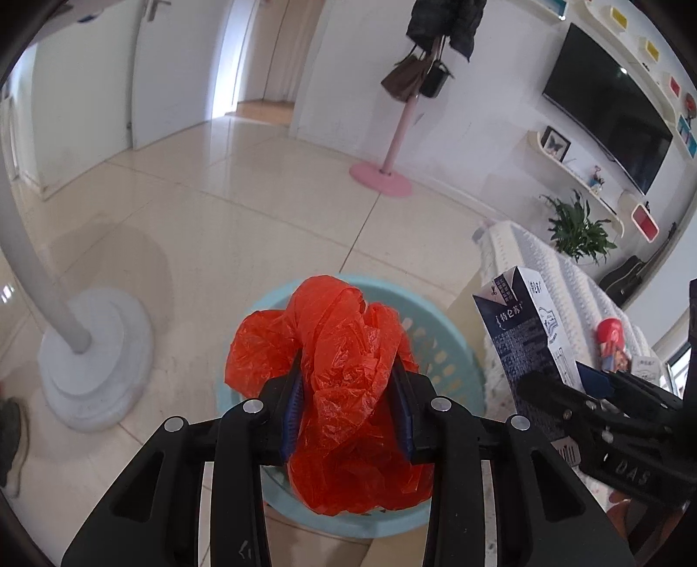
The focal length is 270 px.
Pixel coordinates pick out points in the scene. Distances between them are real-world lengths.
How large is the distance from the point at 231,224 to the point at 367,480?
0.881 metres

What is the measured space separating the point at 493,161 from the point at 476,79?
0.510 m

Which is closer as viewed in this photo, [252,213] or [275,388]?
[275,388]

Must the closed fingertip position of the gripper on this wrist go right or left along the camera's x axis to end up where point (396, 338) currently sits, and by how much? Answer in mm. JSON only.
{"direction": "right", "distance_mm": 20}

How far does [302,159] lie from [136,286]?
1087 mm

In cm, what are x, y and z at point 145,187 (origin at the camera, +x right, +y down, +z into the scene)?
(-87.2, -43.3, 84.4)

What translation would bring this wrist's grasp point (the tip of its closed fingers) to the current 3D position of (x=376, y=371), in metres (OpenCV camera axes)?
(0.010, -0.005, -0.038)

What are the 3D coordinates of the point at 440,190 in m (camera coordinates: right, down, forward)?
(0.566, -0.606, 1.520)

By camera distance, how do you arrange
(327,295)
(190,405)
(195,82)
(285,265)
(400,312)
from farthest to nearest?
1. (195,82)
2. (285,265)
3. (190,405)
4. (400,312)
5. (327,295)

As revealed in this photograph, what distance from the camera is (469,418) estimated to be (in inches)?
2.64

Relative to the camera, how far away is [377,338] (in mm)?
104

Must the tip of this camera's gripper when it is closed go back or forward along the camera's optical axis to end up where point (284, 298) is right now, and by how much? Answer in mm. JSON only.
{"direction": "forward", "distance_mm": 129}

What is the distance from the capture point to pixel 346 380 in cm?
8.9

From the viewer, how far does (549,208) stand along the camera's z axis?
1.318 meters

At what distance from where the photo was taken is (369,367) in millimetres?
93

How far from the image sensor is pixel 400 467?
0.084 metres

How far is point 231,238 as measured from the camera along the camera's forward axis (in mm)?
774

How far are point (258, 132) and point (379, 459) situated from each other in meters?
1.920

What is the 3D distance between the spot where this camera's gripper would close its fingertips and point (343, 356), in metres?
0.037

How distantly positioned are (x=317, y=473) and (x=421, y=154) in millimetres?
1653

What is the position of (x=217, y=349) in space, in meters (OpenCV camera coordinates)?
(-0.286, 0.132, 0.527)

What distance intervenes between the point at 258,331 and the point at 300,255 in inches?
27.92

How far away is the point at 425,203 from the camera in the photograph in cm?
134.3

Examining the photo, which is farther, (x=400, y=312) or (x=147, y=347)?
(x=147, y=347)

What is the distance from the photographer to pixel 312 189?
110.9cm

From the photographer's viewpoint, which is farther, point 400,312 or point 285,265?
point 285,265

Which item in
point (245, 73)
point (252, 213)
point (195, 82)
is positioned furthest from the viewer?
point (245, 73)
